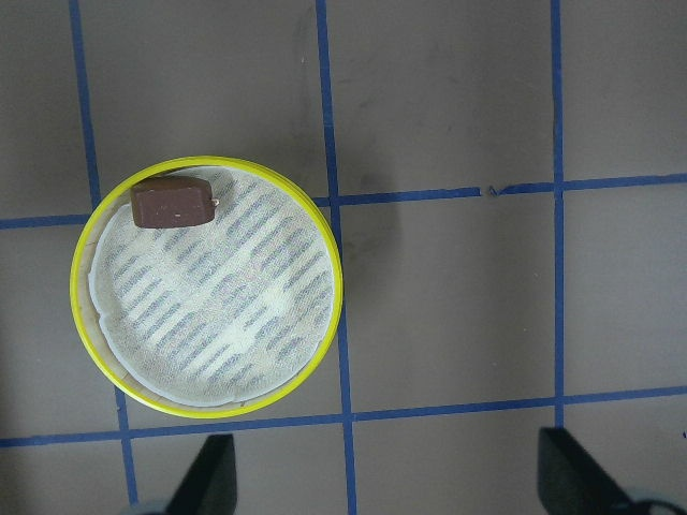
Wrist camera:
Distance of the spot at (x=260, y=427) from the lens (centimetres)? 55 cm.
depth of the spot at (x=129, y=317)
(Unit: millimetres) 437 mm.
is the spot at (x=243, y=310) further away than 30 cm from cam Yes.
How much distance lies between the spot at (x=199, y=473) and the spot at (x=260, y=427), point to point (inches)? 18 in.
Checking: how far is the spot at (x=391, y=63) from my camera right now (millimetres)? 502 mm.
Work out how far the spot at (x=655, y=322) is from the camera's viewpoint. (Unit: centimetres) 55 cm.
